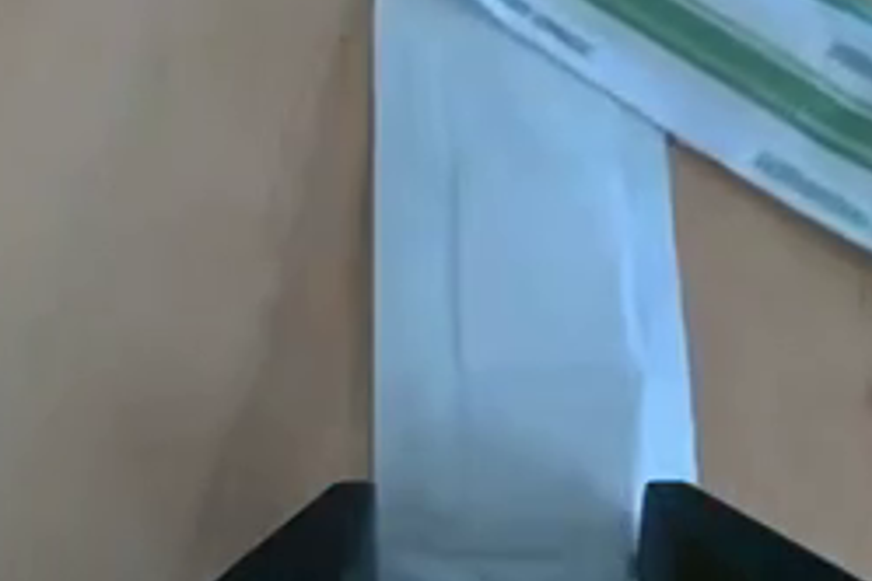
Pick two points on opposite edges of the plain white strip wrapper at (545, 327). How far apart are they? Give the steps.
True size ≈ 3.4 cm
Edges: (376, 327), (681, 327)
Apparent size = 681 − 376 = 305 px
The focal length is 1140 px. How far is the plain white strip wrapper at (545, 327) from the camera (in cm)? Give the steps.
Distance = focal length × true size ÷ apparent size = 1140 × 3.4 ÷ 305 = 12.7 cm
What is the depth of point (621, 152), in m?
0.133
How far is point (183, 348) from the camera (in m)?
0.118
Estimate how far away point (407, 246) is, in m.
0.125
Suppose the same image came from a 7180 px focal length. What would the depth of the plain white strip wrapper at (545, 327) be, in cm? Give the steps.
Distance = focal length × true size ÷ apparent size = 7180 × 3.4 ÷ 305 = 80.0 cm
